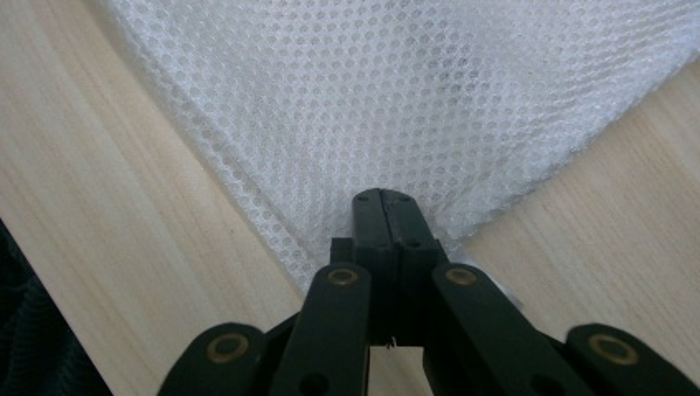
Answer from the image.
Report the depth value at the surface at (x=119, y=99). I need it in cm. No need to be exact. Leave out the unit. 12
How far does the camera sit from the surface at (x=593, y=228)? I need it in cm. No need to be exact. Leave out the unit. 11
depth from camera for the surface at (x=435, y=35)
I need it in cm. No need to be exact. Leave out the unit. 10
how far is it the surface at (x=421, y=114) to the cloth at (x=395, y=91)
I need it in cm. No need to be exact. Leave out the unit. 1
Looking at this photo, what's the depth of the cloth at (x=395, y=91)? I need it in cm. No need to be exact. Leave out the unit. 10
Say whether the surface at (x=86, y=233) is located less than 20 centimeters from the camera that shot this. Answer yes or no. Yes
